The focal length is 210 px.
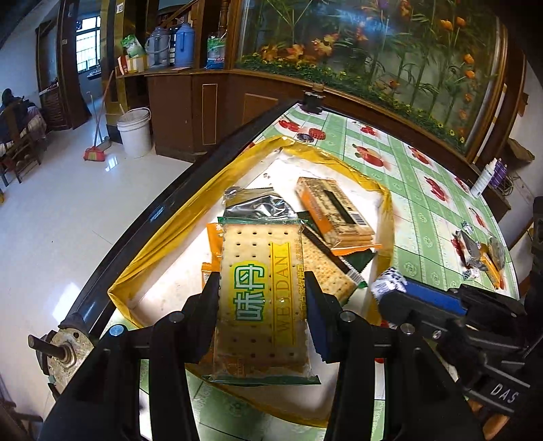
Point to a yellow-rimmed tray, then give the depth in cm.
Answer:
(190, 204), 17.7 cm

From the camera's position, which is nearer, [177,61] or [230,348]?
[230,348]

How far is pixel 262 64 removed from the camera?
1059 millimetres

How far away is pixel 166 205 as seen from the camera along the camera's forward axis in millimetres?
234

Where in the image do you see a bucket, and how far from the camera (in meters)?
(134, 130), 1.371 meters

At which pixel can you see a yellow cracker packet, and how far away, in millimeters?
[259, 291], 106 millimeters

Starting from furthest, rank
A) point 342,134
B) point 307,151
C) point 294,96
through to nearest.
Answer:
1. point 294,96
2. point 342,134
3. point 307,151

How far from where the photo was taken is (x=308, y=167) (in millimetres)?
293

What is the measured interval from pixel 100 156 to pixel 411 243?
222.0 centimetres

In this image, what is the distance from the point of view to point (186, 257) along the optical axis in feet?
0.618

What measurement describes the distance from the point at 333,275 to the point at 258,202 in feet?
0.309

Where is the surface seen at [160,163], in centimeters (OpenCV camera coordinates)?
(-83.1, -49.2, 153.8)

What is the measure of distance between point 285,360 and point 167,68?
1.697m

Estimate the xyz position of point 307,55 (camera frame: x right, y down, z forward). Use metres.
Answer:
(0.280, -1.004, 0.934)

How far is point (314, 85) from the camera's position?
1.640ft

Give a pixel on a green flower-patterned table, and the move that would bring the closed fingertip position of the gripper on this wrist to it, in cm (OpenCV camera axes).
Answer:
(424, 190), offset (36.8, -10.8, 23.2)

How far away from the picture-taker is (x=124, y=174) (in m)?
1.406

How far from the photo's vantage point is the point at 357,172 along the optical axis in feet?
0.900

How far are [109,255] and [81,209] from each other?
149.2cm

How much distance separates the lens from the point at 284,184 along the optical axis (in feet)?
0.921

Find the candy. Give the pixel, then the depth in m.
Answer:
[388, 280], 0.100 m

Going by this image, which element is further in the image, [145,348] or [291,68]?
[291,68]
